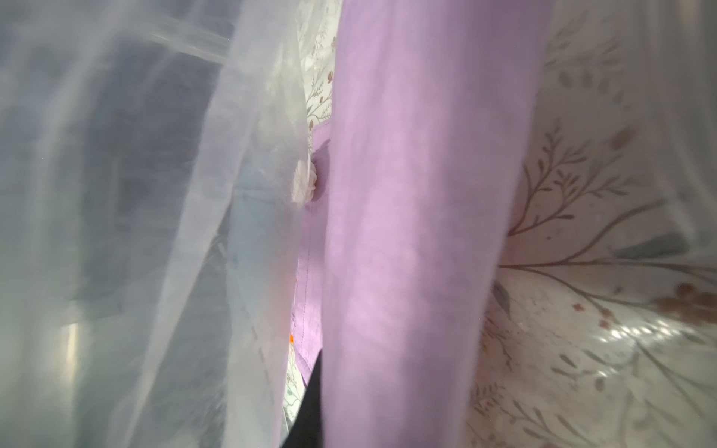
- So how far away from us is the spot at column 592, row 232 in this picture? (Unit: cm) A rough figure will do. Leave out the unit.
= 12
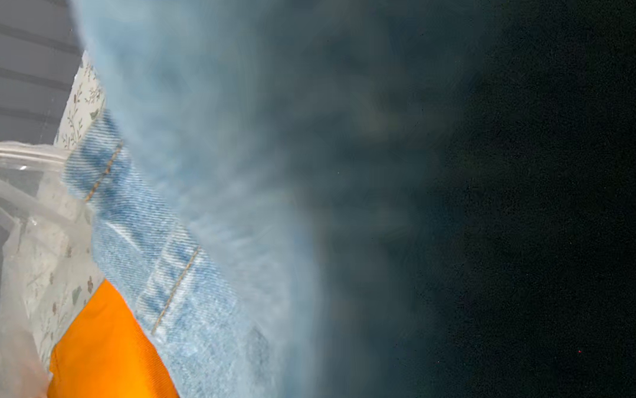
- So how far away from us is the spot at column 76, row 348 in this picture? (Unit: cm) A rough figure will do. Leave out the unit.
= 37
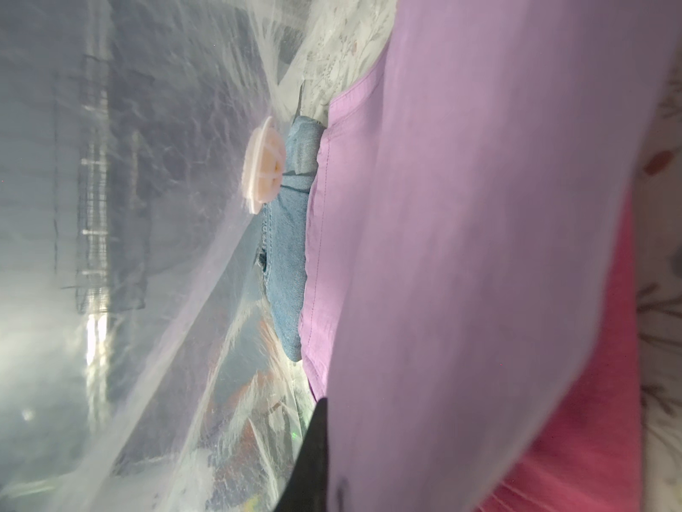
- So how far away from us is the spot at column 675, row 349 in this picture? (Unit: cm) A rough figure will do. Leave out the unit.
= 9
